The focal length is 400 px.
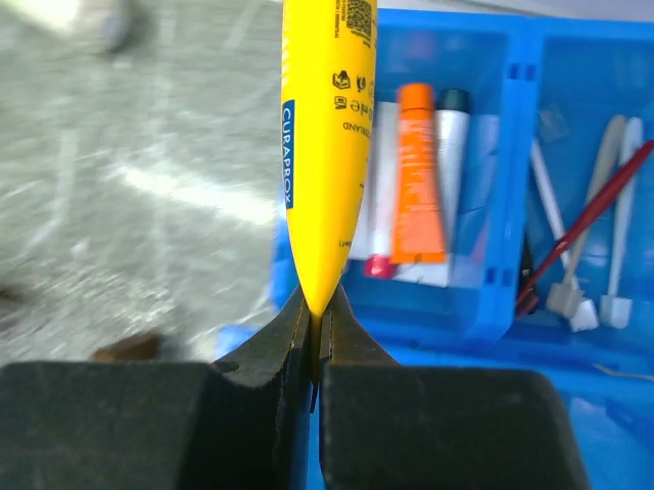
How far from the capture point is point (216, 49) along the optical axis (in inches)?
15.66

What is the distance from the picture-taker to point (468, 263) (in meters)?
0.31

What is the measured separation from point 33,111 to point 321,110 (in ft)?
1.47

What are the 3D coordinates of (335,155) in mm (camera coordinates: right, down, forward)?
(0, -25, 116)

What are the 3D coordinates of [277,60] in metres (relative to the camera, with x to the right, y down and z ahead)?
(-0.056, -0.178, 0.391)

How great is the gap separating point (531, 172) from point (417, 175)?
11.4 centimetres

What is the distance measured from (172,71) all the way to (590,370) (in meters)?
0.45

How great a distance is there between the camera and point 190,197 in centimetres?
40.1

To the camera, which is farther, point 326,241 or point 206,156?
point 206,156

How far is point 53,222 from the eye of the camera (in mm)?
417

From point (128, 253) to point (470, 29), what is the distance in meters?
0.37

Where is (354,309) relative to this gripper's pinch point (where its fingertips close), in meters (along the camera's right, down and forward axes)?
(0.023, 0.041, 0.209)

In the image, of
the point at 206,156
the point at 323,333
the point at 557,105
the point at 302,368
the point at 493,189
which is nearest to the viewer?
the point at 302,368

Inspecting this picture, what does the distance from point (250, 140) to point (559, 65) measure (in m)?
0.27

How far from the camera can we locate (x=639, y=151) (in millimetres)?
329

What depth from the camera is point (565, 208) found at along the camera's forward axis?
0.36 metres

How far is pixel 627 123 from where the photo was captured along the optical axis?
34.3 centimetres

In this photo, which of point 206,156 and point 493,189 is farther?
point 206,156

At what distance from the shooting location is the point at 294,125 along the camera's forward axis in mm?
118

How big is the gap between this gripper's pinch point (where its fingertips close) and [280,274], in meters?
0.13

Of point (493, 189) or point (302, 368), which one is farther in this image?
point (493, 189)

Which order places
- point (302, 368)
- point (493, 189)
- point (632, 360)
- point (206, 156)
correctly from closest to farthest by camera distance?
point (302, 368), point (493, 189), point (632, 360), point (206, 156)

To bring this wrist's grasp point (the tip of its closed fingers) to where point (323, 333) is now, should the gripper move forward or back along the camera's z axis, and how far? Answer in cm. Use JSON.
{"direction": "back", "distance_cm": 5.1}

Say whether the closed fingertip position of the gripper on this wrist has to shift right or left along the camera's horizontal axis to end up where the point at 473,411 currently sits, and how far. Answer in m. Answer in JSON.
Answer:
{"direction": "right", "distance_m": 0.016}

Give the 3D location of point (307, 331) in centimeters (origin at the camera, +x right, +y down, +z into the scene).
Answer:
(-0.7, 2.1, 9.7)

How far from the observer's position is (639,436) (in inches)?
10.73

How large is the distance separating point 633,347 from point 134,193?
47.6 cm
